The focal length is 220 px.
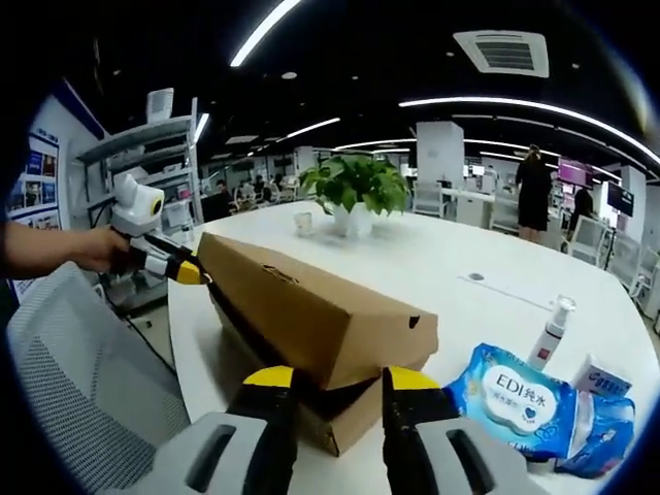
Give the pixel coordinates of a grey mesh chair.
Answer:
(72, 381)

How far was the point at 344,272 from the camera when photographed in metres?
0.517

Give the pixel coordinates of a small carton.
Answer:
[608,376]

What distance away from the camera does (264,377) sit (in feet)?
0.290

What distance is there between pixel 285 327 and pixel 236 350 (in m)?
0.238

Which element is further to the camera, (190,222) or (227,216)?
(227,216)

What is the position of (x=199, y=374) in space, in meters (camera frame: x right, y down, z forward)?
(-0.198, 0.155, 0.232)

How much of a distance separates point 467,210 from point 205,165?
6.609 m

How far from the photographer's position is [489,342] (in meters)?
0.267

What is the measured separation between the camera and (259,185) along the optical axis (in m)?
5.609

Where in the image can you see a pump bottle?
(554, 330)

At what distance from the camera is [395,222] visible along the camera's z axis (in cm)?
99.0

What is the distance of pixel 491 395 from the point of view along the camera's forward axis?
0.157 m

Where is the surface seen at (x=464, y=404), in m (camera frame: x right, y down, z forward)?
(0.123, 0.138, 0.157)

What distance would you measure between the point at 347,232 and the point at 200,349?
0.608 metres

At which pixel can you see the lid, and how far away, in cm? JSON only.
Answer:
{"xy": [309, 304], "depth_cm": 10.2}

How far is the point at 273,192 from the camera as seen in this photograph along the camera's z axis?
5.525 metres

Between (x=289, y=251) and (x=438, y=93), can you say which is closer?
(x=289, y=251)

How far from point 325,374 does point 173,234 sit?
5.070ft

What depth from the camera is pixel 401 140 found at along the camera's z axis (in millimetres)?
5045

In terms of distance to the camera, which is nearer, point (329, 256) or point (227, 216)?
point (329, 256)
